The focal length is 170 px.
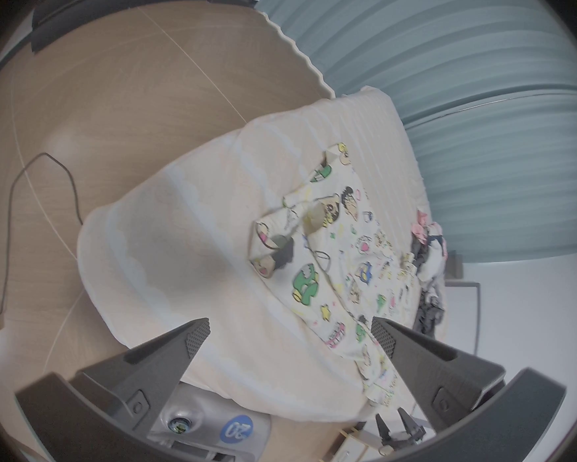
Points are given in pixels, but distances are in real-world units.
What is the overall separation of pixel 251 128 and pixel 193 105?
580 mm

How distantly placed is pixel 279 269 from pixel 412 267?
0.584 meters

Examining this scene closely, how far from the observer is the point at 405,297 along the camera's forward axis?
0.461 metres

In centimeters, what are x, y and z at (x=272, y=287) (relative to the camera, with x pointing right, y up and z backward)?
(-1.6, -5.5, -16.4)

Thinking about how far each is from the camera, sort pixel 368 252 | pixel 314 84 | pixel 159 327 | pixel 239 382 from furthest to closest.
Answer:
pixel 314 84
pixel 368 252
pixel 239 382
pixel 159 327

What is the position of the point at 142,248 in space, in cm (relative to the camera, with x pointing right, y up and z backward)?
(-11.9, -1.3, -11.4)

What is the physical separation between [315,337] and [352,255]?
0.147 m

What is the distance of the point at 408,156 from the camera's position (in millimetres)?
814

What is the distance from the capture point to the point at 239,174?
0.179 m

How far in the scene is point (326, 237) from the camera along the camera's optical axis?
0.187 metres

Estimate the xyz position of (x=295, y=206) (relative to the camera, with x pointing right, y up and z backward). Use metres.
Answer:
(0.008, 0.030, -0.210)

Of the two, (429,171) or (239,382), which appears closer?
(239,382)

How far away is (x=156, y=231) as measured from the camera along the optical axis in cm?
12.4

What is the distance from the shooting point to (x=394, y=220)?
468mm

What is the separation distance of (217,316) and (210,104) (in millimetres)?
785

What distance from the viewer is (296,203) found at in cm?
21.7

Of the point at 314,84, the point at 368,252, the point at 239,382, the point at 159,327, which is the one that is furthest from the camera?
the point at 314,84

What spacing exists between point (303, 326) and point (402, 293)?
419mm

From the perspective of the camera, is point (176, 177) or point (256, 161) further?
point (256, 161)

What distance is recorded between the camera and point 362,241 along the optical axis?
317 mm

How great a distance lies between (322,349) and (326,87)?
5.627 ft

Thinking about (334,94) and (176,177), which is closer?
(176,177)

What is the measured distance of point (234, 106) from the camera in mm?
647
